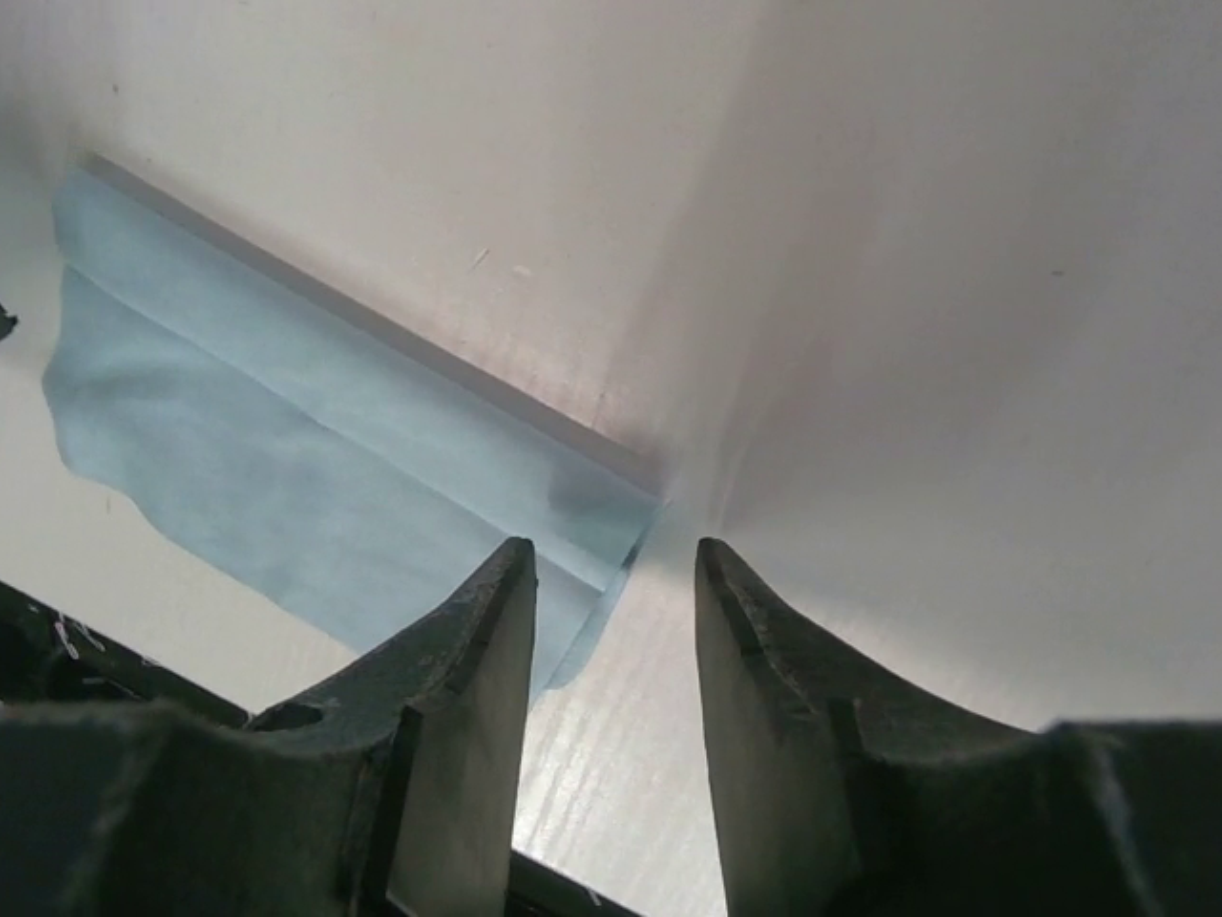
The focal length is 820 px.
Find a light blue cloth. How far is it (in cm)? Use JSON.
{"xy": [338, 476], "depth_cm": 17.6}
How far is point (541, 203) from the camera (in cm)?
14.5
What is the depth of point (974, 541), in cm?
14.3
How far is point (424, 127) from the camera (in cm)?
14.7
